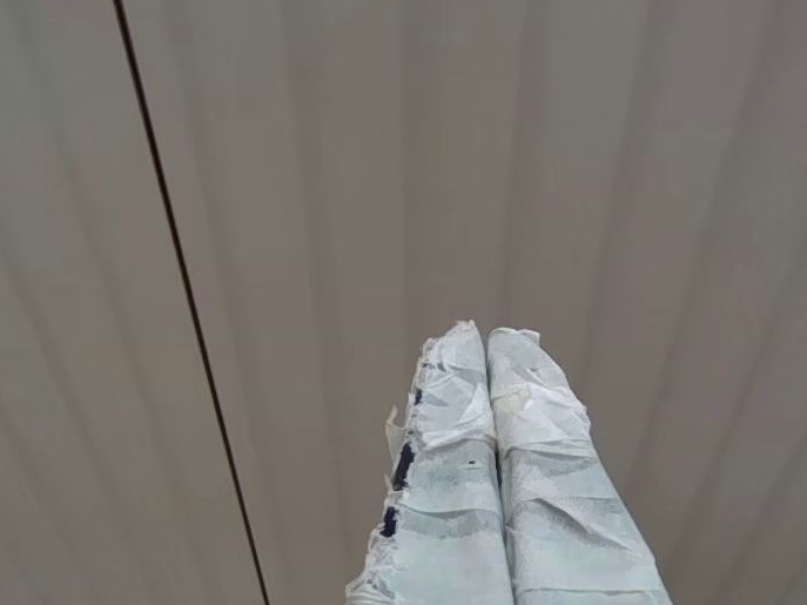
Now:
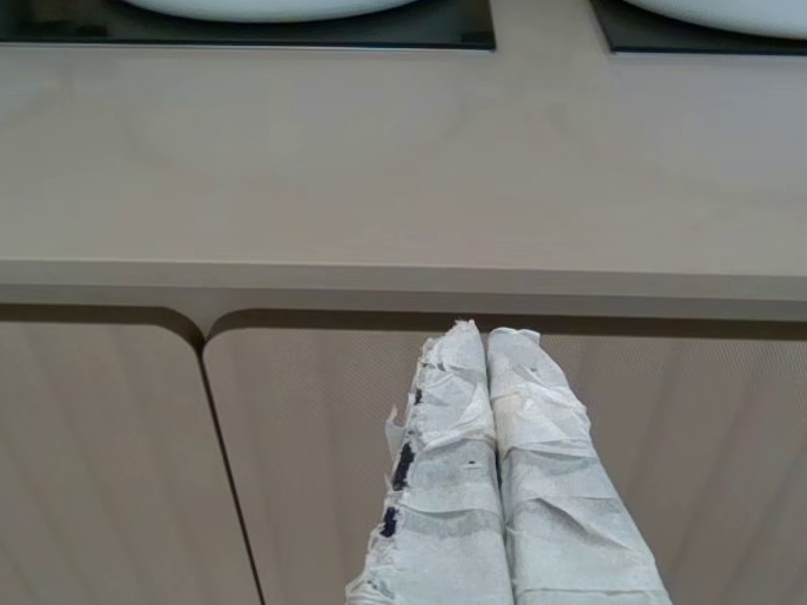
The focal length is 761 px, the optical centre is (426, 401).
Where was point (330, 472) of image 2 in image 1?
[300, 154]
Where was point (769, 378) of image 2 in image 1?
out of view
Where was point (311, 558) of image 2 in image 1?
[278, 323]
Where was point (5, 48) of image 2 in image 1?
out of view
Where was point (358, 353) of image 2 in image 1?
out of view
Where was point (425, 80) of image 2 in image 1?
out of view
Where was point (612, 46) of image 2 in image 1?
out of view
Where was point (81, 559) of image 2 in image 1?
out of view
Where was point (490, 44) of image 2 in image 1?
out of view
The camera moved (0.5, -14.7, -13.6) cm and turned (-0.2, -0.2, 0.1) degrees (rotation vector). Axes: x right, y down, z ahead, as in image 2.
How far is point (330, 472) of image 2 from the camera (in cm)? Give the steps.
Same point in image 1: (300, 154)
Lens distortion: small
Corrected for the turn = (300, 154) rotated by (0.2, 0.2, -0.1) degrees = (302, 151)
Disparity in y = 151 - 472 = -321 px
Pixels from centre = 151 - 401 = -250 px
Depth = (focal length * move down - pixels from centre * move ahead) / disparity = (761 * (-14.7) - (-250) * (-13.6)) / (-321) = (-11186.7 - 3400) / (-321) = -14586.7 / (-321) = 45.4 cm
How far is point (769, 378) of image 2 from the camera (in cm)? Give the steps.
Same point in image 1: out of view, so can't triangulate
Depth: about 39.8 cm
